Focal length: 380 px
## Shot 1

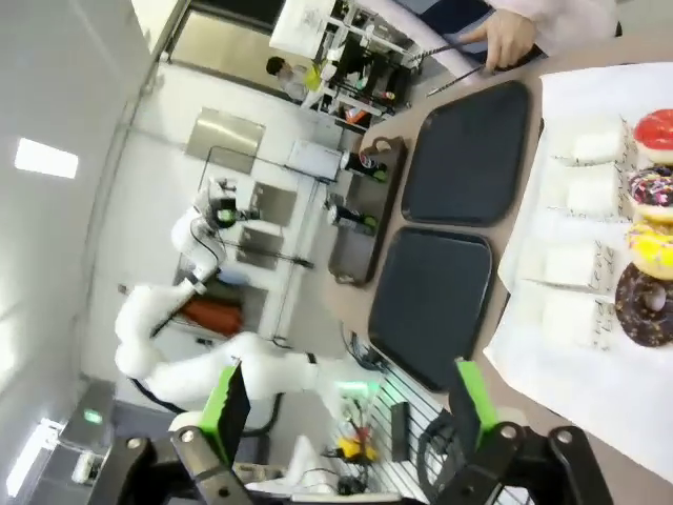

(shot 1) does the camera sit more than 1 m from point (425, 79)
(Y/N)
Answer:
Y.
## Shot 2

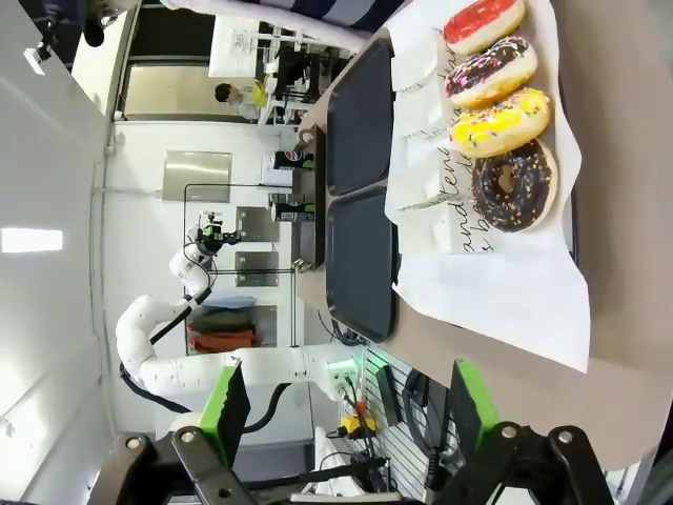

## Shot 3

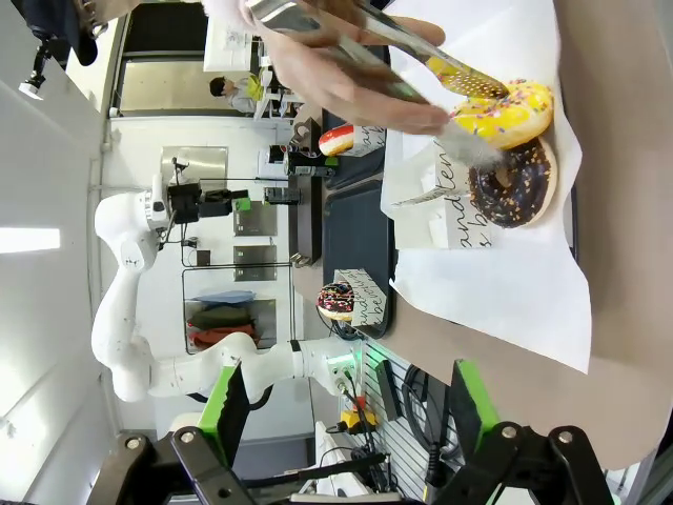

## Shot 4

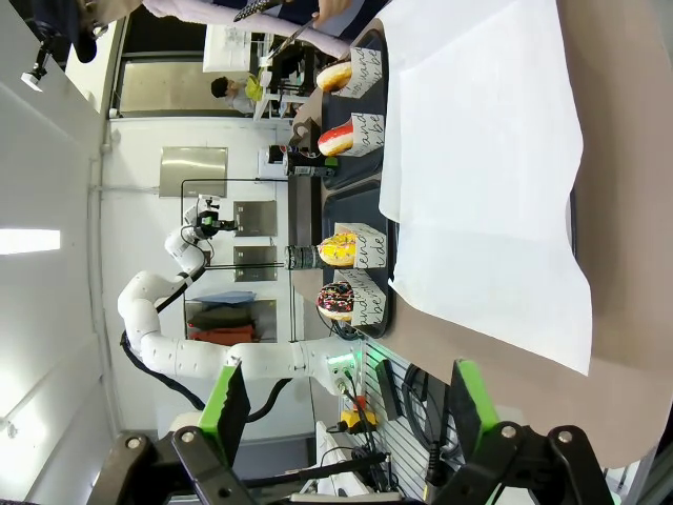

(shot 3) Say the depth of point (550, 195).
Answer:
It's roughly 0.26 m from the lens.
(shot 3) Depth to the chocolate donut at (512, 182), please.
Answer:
Roughly 0.29 m from the viewpoint.
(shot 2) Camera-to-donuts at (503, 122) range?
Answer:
0.25 m from the camera.
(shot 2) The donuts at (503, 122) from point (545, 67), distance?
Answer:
~0.08 m
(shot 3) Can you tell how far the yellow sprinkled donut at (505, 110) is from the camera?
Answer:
It's roughly 0.25 m from the lens.
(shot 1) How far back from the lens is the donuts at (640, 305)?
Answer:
0.27 m, roughly.
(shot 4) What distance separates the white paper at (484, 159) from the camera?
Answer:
Its depth is about 0.34 m.
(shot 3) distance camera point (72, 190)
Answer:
Maybe 2.49 m.
